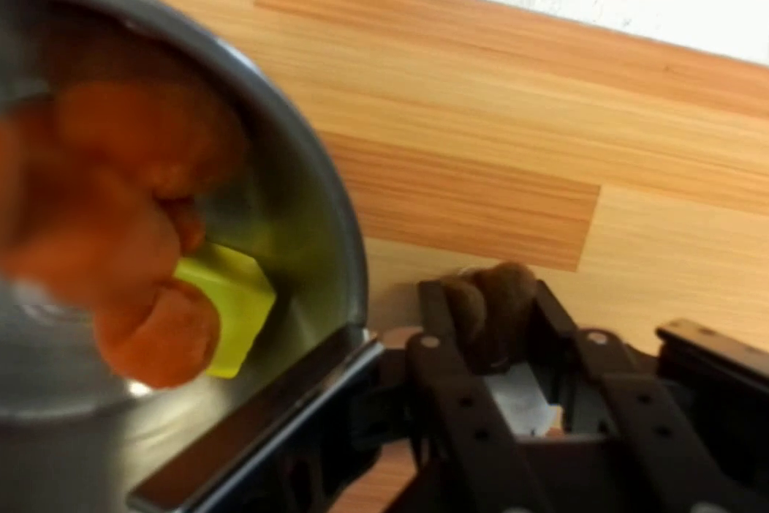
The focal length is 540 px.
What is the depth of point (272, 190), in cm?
16.4
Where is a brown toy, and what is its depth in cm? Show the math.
Position in the image: (156, 330)
Opposite edges: (143, 291), (179, 384)
Span in the image = sqrt((179 - 143)^2 + (384 - 291)^2) = 100 px
Real span ≈ 2.8 cm
Depth = focal length * real span / span in the image = 540 * 2.8 / 100 = 15.1 cm
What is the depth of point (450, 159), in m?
0.175
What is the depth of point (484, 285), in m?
0.161
